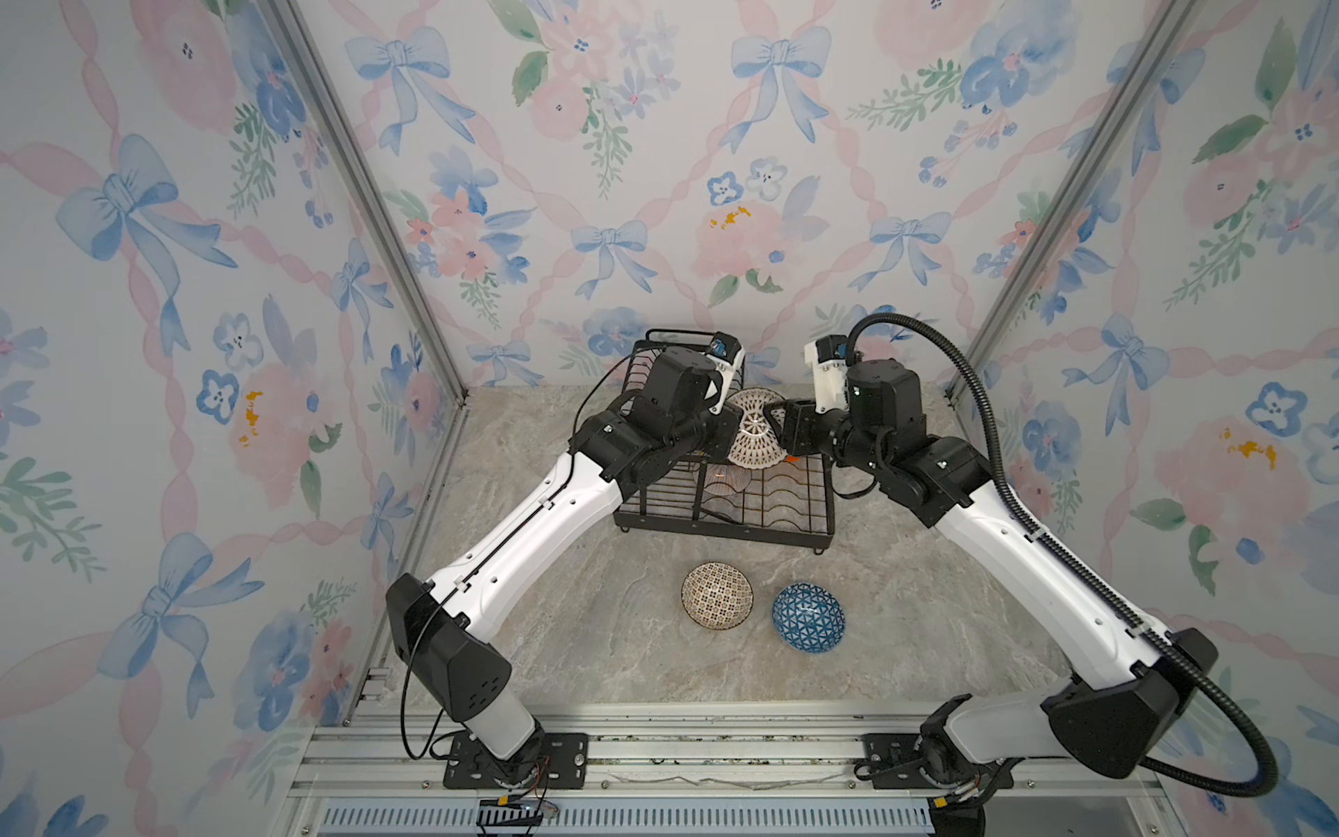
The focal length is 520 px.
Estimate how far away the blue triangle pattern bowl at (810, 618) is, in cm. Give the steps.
Opposite edges: (786, 641), (833, 594)
Physical span ≈ 11.0 cm
Apparent span = sqrt((833 - 786)^2 + (641 - 594)^2) = 66 px
Depth = focal length * physical span / apparent span = 520 * 11.0 / 66 = 86.7 cm
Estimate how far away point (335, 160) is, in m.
0.825
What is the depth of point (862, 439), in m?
0.573
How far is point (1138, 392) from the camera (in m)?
0.777
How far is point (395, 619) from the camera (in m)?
0.446
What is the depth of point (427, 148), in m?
0.854
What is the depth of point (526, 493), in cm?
105.5
